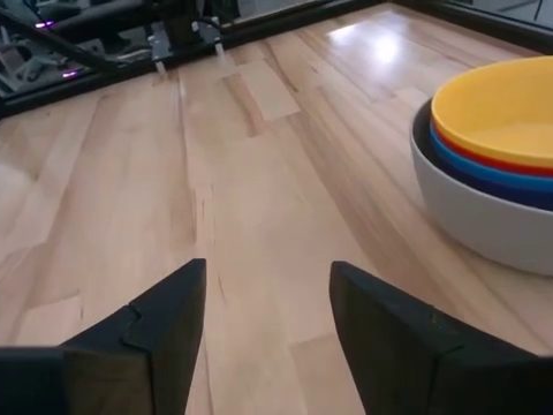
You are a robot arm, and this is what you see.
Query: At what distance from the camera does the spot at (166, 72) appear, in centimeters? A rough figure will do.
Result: 61 cm, roughly.
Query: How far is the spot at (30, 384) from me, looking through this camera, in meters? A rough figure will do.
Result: The depth is 0.03 m.
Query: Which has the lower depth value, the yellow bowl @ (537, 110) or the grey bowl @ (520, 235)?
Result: the grey bowl
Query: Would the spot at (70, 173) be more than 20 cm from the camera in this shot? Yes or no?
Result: Yes.
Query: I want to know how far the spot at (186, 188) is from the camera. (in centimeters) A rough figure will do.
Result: Estimated at 34 cm.
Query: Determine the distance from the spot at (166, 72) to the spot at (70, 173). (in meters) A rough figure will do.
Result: Roughly 0.28 m.
